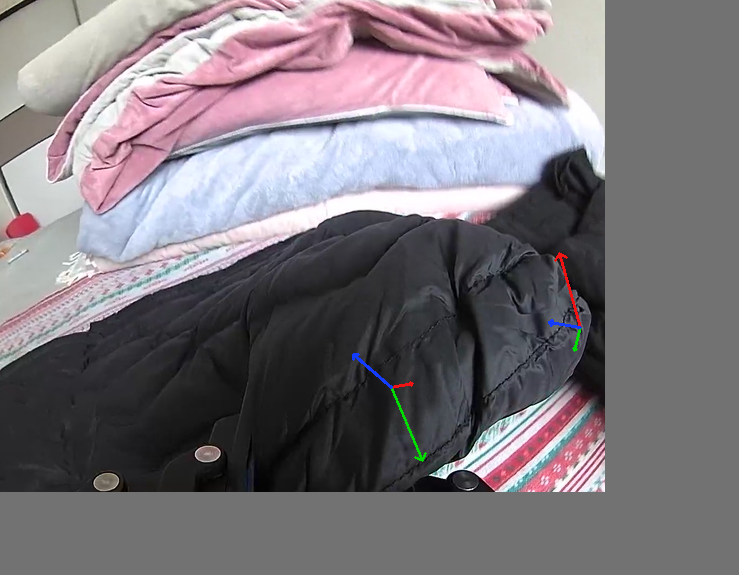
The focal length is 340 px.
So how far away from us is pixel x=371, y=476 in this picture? Approx. 63 mm.
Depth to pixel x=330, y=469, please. Approx. 70 mm.
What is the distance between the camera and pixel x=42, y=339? Approx. 436 mm.
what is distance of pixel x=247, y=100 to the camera Approx. 462 mm.
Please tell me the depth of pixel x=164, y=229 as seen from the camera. Approx. 526 mm.
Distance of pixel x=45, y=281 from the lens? Approx. 643 mm.
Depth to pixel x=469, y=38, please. Approx. 409 mm.
